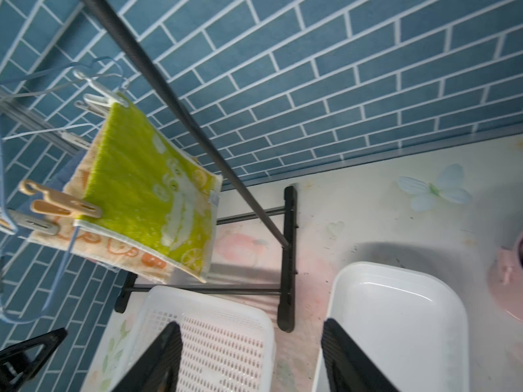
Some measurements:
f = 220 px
Q1. Say whether the tan clothespin at <58, 204> is less than 50 cm from the pincer tips.
A1. yes

Q2. Say whether the white tray at <398, 311> is less than 19 cm from the pincer tips.
A2. no

